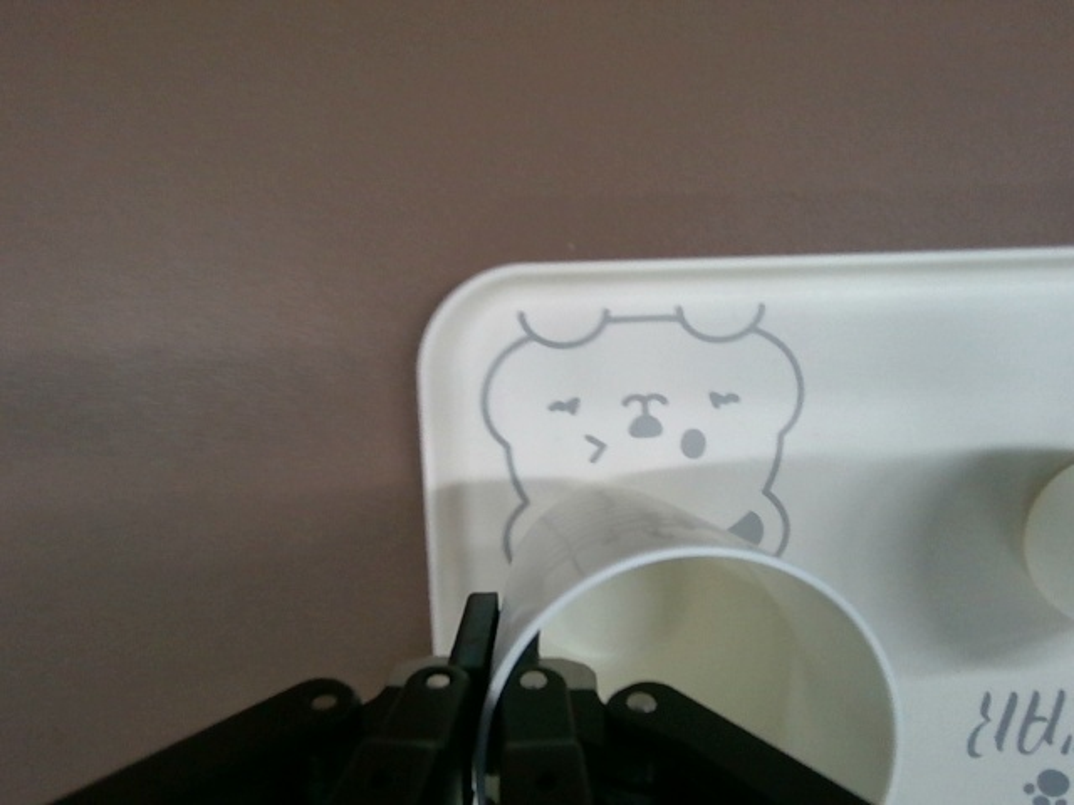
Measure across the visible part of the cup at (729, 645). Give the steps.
True span ≈ 7.6 cm
Edge pixels: (495, 645), (878, 645)
Span in the image = 878 − 495 = 383 px
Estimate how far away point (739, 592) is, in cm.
18.9
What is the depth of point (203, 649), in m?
0.216
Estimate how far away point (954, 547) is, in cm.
22.0
